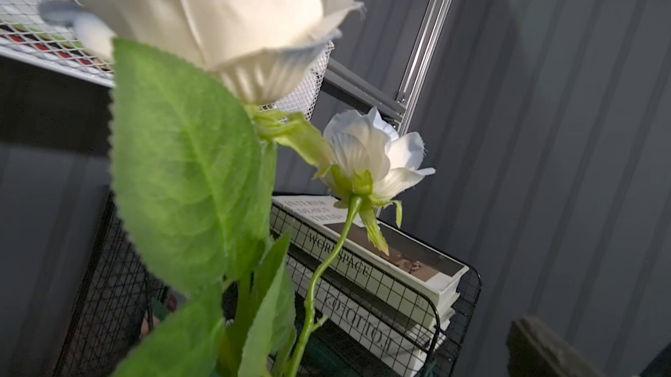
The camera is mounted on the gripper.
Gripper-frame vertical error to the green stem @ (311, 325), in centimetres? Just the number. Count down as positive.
12.0

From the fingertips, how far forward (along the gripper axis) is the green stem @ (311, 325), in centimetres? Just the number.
9.2

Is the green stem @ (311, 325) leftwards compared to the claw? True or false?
True.

